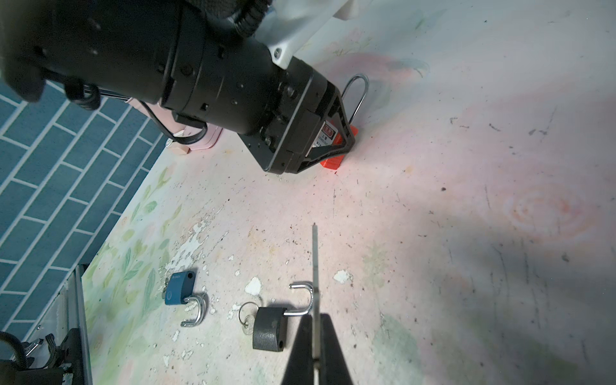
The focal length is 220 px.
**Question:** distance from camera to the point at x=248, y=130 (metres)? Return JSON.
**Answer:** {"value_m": 0.148}

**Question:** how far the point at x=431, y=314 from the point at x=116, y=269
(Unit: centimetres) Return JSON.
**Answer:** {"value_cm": 53.6}

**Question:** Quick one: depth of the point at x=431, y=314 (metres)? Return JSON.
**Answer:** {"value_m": 0.145}

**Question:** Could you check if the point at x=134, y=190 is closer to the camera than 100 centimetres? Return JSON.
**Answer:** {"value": true}

